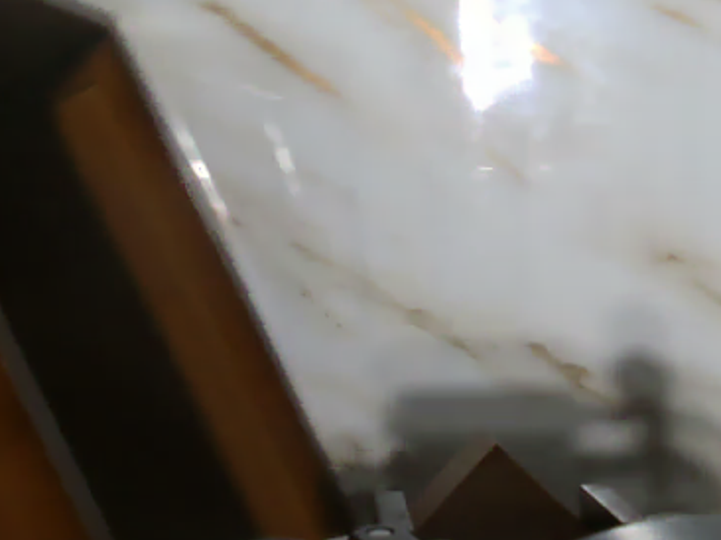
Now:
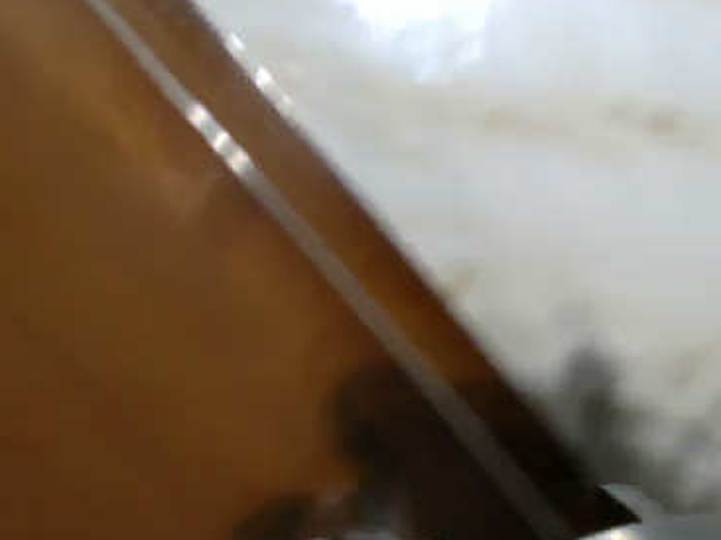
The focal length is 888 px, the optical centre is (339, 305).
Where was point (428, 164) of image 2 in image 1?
[352, 330]
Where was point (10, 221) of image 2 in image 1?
out of view
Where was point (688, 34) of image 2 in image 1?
[635, 287]
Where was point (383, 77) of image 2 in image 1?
[332, 236]
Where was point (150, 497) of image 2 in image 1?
out of view
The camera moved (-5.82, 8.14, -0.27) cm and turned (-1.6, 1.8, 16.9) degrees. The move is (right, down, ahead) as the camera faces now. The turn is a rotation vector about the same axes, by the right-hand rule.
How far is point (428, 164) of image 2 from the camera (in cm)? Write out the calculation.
Same point in image 1: (352, 330)
Lens distortion: small
With the camera's turn undone = (352, 330) rotated by (1.6, -1.8, -16.9) degrees = (328, 305)
Shift in y = 305 − 164 = 141 px
Pixels from centre = 305 − 305 = 0 px
Depth = (focal length × move down − pixels from centre × move ahead) ÷ shift = (888 × 8.14 − 0 × (-0.27)) ÷ 141 = (7228.32 − 0) ÷ 141 = 7228.32 ÷ 141 = 51.3 cm
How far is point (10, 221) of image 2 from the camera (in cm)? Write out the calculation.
Same point in image 1: out of view, so can't triangulate
Depth by eye ≈ 25.7 cm
